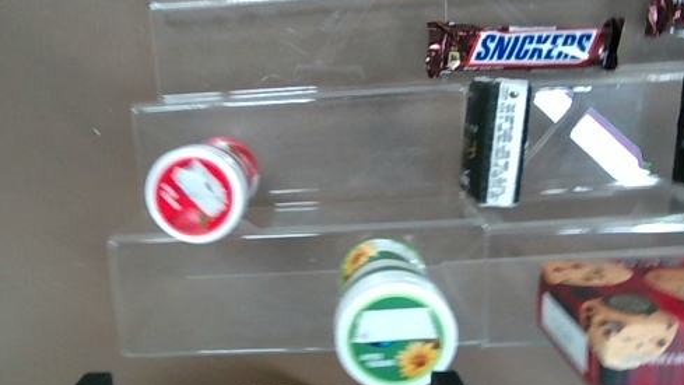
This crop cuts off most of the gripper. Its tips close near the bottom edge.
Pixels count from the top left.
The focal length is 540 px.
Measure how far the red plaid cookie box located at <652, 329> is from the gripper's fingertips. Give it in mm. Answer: 184 millimeters.
